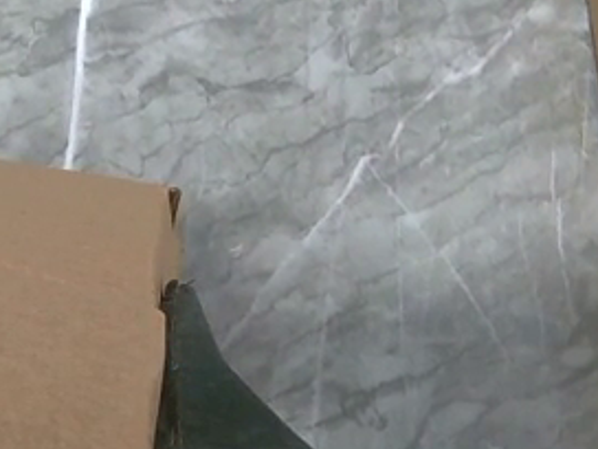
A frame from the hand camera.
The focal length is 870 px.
Please tell me the depth of the surface at (31, 139) as seen from the camera.
It's about 0.23 m away.
What distance is the surface at (462, 395) from the camera at?
Depth: 0.25 m.
Please give distance of the surface at (583, 161) from the surface at (425, 307).
About 0.07 m, straight-line.
Guess how far the surface at (308, 230) is from the lens.
Around 0.25 m.
Distance between the surface at (480, 139) and the surface at (308, 29) please
Around 0.06 m, point to point.
Give me the depth of the surface at (480, 139).
About 0.26 m from the camera.
How far do you reckon the surface at (31, 139) is from the surface at (308, 230)?
It comes to 0.08 m.
